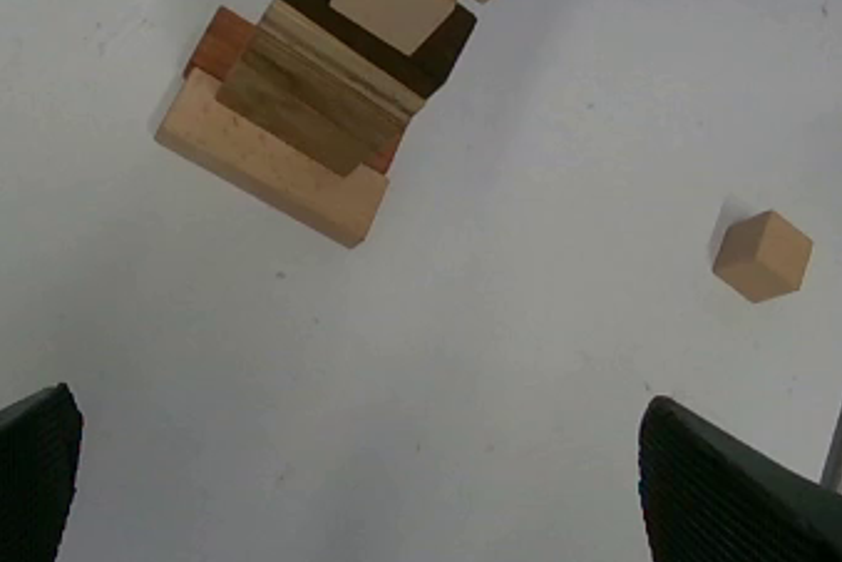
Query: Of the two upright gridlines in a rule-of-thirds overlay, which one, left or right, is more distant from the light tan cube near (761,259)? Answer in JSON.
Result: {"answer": "left"}
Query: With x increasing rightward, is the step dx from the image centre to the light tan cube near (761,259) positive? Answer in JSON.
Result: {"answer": "yes"}
